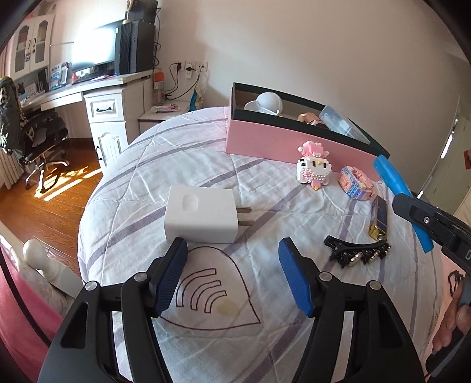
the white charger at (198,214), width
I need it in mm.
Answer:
49
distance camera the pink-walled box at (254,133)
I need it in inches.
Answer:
8.3
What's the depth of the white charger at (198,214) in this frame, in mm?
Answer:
118
